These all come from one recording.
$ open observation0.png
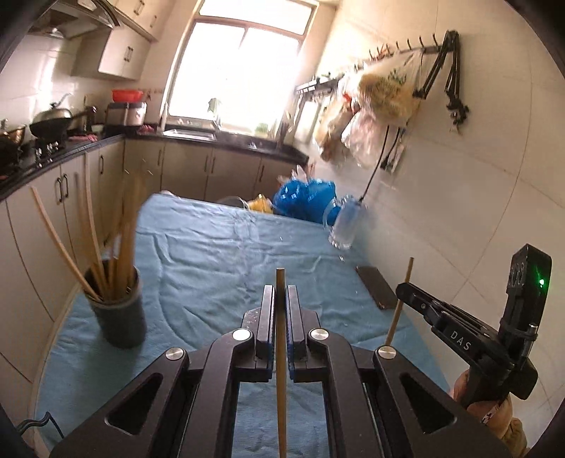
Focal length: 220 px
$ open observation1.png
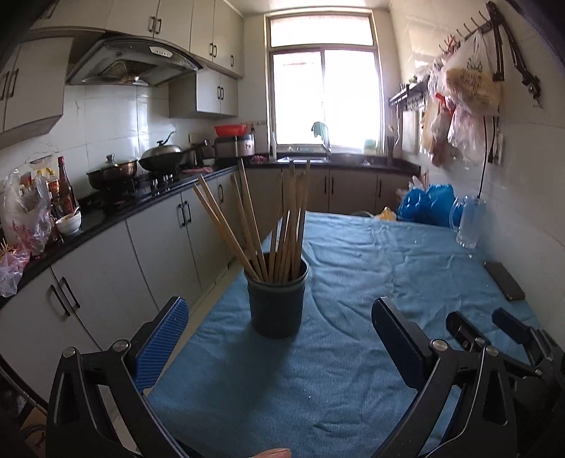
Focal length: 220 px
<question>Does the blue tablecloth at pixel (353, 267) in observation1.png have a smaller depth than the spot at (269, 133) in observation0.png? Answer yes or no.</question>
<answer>Yes.</answer>
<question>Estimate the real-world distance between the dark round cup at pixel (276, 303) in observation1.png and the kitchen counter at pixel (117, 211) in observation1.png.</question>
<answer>Around 0.84 metres.</answer>
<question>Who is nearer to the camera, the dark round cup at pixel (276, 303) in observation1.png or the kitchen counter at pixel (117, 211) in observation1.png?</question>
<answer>The dark round cup.</answer>
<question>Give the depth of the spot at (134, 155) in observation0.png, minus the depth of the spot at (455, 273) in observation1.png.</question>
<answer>0.89 metres.</answer>
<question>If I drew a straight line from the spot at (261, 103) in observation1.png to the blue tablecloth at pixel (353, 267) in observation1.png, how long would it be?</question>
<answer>Around 2.08 metres.</answer>
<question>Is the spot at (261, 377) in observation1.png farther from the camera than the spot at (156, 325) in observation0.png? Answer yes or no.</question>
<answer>No.</answer>
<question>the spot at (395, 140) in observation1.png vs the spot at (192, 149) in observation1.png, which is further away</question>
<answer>The spot at (395, 140) in observation1.png.</answer>
